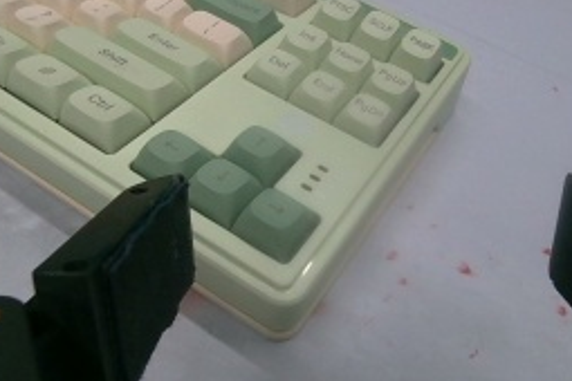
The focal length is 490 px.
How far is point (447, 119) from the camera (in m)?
0.229
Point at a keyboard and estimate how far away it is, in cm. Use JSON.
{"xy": [137, 52], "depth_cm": 17.5}
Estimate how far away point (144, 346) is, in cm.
7.6
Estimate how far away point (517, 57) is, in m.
0.293
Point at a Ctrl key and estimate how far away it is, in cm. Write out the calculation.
Location: (104, 119)
Edge pixels: (69, 96), (133, 138)
Apparent size = √((133 - 69)² + (138 - 96)²) = 77 px
Real size ≈ 2.3 cm
Distance from the camera = focal length · real size / apparent size = 490 · 2.3 / 77 = 14.6 cm
